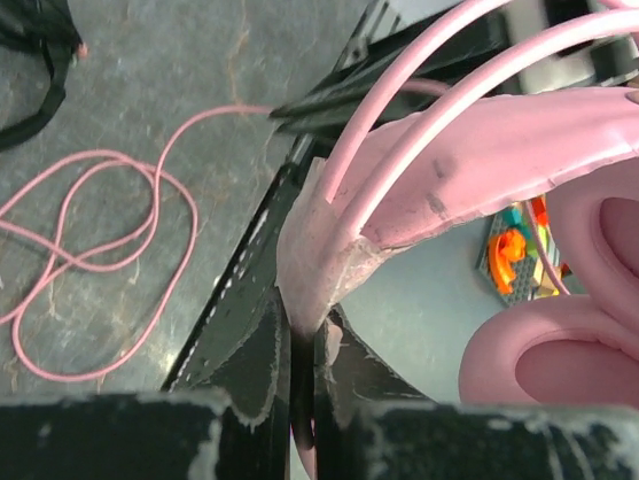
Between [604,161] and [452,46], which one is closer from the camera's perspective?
[604,161]

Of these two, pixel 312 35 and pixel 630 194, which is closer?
pixel 630 194

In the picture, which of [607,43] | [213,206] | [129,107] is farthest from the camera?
[213,206]

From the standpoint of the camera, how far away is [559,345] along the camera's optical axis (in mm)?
215

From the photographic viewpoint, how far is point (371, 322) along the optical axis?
1.970 ft

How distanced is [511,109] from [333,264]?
5.5cm

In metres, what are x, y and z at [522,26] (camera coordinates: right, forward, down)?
(0.103, 0.251, -0.108)

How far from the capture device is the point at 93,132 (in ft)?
1.41

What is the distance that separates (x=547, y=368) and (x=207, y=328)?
318 mm

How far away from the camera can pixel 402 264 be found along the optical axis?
2.189ft

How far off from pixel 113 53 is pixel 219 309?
0.856 feet

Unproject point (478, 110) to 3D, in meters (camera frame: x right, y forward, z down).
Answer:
(0.036, 0.114, -0.030)

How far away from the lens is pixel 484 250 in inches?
32.03

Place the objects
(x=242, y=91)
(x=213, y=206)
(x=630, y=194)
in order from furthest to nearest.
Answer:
(x=242, y=91)
(x=213, y=206)
(x=630, y=194)

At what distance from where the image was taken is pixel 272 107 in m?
0.57

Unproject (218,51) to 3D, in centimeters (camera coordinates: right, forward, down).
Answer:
(-11.2, 54.0, -20.8)

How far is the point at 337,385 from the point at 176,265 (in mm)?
400

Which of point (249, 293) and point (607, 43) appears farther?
point (249, 293)

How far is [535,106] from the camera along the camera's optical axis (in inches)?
4.48

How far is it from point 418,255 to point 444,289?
0.229 feet

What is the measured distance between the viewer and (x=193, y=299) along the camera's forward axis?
0.46 m

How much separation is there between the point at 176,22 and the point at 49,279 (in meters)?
0.30

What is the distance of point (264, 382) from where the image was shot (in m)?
0.08
